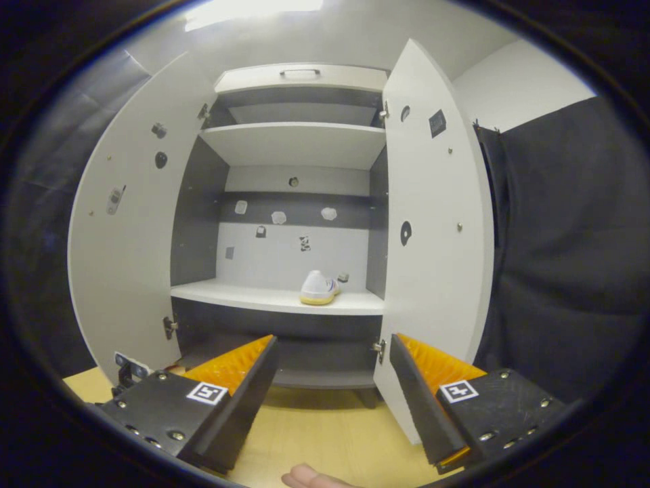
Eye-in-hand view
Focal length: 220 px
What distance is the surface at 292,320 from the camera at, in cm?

69 cm.

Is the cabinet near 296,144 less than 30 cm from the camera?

No.

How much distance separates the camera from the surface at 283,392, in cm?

47 cm.

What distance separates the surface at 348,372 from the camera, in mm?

474 mm.

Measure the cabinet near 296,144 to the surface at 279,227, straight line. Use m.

0.31 m.

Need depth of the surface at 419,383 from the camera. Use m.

0.08 m.

